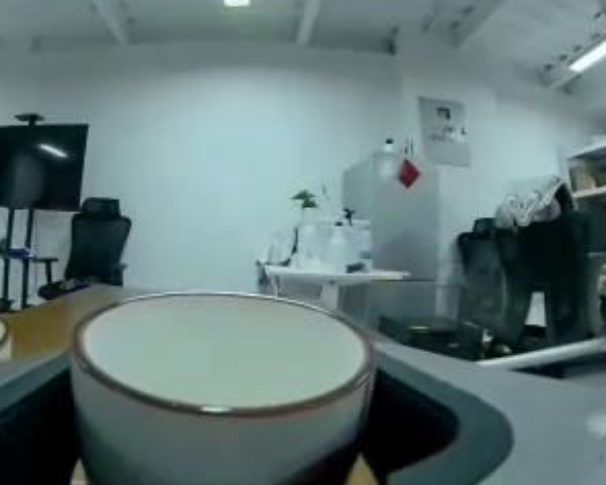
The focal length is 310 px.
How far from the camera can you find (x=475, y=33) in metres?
2.657

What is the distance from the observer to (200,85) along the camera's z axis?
2504 mm

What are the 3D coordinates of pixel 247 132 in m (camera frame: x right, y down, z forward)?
(-0.457, -0.965, 2.580)

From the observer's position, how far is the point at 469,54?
2.967 meters

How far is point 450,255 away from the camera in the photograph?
2.823 metres

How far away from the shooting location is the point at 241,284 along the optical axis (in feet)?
8.346

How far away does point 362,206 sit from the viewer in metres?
2.289

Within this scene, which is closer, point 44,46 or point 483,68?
point 44,46

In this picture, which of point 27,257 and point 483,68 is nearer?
point 27,257

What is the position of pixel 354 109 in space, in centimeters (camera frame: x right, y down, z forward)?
(51.6, -120.7, 278.8)

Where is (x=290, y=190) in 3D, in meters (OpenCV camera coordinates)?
(-0.096, -0.444, 2.636)

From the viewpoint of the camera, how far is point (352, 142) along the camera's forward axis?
2.761m

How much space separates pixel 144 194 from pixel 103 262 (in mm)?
693

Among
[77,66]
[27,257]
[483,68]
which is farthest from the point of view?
[483,68]

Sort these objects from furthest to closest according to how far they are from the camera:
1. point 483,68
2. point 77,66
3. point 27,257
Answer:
1. point 483,68
2. point 77,66
3. point 27,257

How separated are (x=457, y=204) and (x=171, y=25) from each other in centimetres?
322.0

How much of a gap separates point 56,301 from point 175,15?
2995mm

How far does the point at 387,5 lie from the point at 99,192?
10.267ft

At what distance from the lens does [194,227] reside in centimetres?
246.5

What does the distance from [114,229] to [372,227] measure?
192.0 cm

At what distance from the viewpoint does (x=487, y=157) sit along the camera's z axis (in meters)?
2.939

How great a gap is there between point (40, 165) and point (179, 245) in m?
1.349
